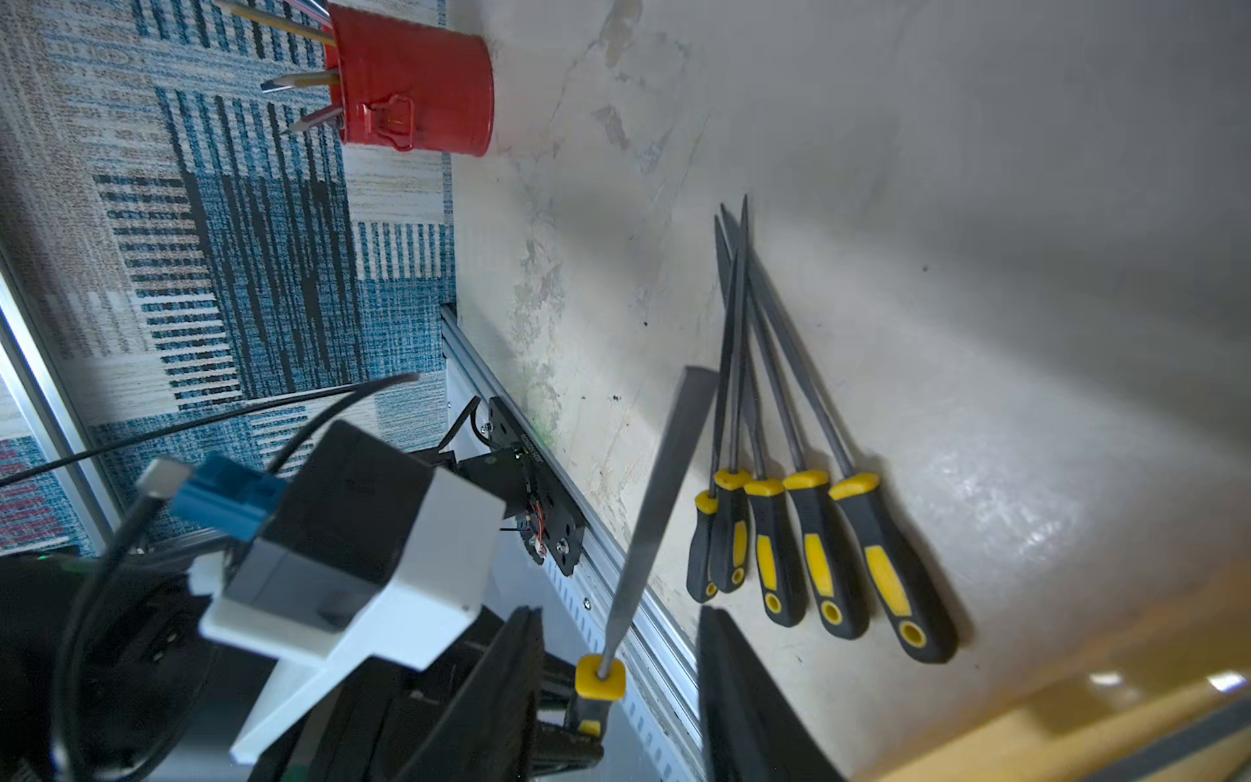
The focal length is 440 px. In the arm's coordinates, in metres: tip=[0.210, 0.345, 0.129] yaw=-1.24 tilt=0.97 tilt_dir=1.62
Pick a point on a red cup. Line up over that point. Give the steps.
Red cup: at (414, 93)
Spot straight below the gripper: (876, 495)
Error right in the image ≈ -0.354 m
Error up in the image ≈ 0.204 m
Image right, in the arm's axes = (cos(yaw), sin(yaw)) = (cos(-1.24), sin(-1.24)) = (0.325, -0.946)
Image up, in the arm's axes = (-sin(yaw), cos(yaw)) = (0.946, 0.325)
Move = error right * image right + error up * image up = -0.354 * (0.325, -0.946) + 0.204 * (0.946, 0.325) = (0.078, 0.401) m
Goal = tip + move = (0.210, 0.345) + (0.078, 0.401) = (0.288, 0.746) m
Distance to move = sqrt(0.078^2 + 0.401^2) = 0.409 m
Already lined up (within 0.02 m)? 0.409 >= 0.02, so no
